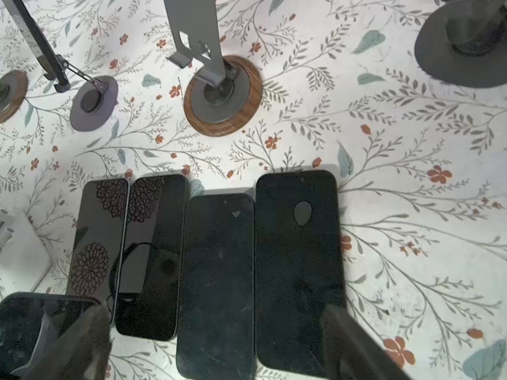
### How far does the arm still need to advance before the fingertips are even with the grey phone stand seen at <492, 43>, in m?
0.192 m.

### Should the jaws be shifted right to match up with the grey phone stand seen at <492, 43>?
Yes.

